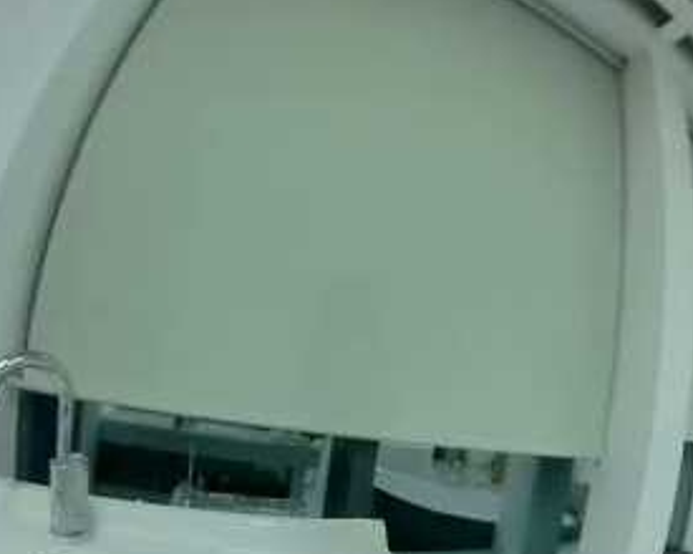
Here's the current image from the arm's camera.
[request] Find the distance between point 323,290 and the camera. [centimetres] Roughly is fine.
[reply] about 82 cm
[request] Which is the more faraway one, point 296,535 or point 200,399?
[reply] point 200,399
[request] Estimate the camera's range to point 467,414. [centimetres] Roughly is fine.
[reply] about 83 cm
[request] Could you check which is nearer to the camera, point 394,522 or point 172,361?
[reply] point 172,361
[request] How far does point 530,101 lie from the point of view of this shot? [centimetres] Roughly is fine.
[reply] about 112 cm
